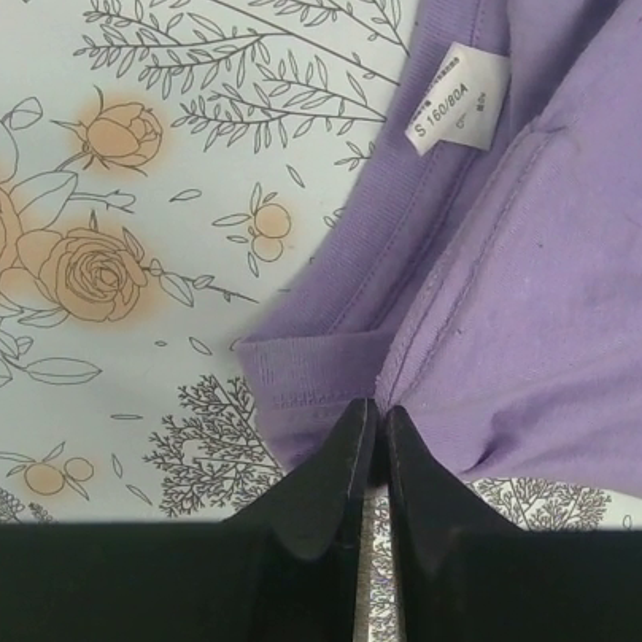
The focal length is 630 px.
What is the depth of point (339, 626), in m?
0.050
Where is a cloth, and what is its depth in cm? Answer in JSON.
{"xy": [641, 297], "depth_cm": 18.6}
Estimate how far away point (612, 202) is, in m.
0.178
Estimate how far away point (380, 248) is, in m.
0.181
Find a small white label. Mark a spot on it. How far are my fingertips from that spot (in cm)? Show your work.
Where the fingertips would meet: pixel (377, 418), depth ≈ 14.9 cm
Small white label: pixel (461, 107), depth ≈ 16.5 cm
Forward = object depth - fingertip depth = 16.5 - 14.9 = 1.6 cm
Right of the fingertips ≈ 2.2 cm
Down from the fingertips ≈ -8.0 cm
Total distance = √(forward² + right² + down²) = √(1.6² + 2.2² + (-8.0)²) = 8.4 cm
